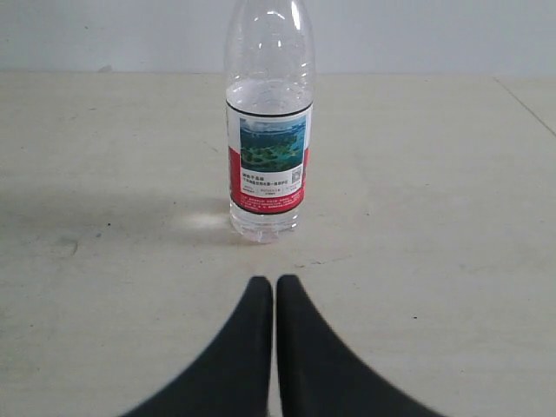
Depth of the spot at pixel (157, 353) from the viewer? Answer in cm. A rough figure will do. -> Approx. 29 cm.
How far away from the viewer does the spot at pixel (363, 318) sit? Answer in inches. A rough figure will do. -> Approx. 12 in.
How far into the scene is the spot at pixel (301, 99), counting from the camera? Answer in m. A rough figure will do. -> Approx. 0.31 m.
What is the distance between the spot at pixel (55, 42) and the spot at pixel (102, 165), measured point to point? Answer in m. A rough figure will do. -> Approx. 0.30 m.
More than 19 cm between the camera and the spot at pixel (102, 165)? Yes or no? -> Yes.
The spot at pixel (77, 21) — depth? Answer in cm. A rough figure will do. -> Approx. 62 cm.
